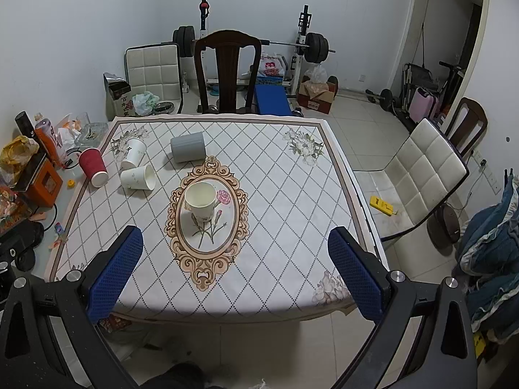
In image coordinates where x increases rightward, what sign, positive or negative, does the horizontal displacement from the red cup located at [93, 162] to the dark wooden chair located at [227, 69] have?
Positive
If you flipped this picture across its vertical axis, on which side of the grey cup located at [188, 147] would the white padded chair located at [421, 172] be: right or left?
Left
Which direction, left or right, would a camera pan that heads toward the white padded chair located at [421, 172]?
Right
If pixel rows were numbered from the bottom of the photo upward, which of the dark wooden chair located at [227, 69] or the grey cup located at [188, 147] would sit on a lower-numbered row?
The grey cup
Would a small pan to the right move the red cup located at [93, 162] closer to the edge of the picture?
Yes
